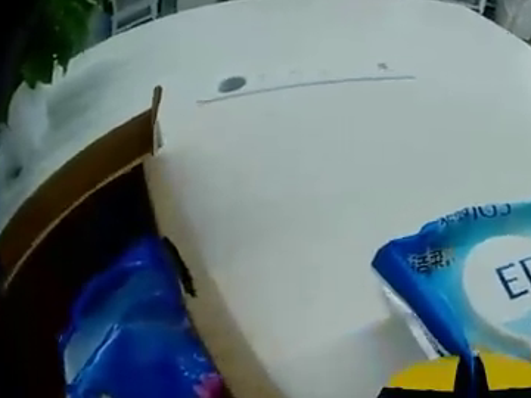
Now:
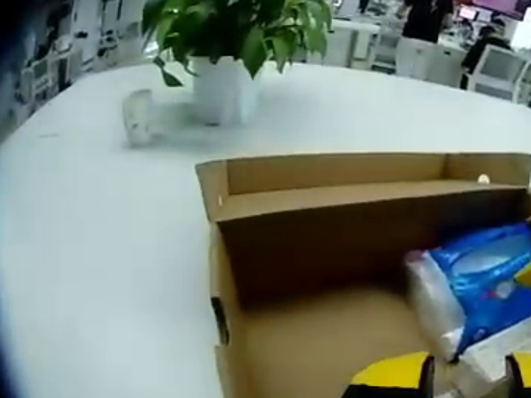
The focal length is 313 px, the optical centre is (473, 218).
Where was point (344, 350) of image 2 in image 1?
out of view
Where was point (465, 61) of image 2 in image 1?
out of view
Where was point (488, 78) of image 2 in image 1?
out of view
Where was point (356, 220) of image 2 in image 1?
out of view
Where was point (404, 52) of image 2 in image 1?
out of view
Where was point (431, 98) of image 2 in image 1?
[243, 14]
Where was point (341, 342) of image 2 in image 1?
out of view
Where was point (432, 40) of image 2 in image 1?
out of view
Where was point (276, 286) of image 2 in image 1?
out of view
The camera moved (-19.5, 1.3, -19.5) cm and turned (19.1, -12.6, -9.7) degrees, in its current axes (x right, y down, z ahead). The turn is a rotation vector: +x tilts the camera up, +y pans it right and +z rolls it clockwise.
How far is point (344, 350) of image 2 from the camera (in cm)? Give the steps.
Match in image 1: out of view, so can't triangulate
Estimated depth ≈ 20.6 cm
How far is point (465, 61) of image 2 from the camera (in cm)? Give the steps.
Match in image 1: out of view, so can't triangulate
Estimated depth ≈ 261.2 cm
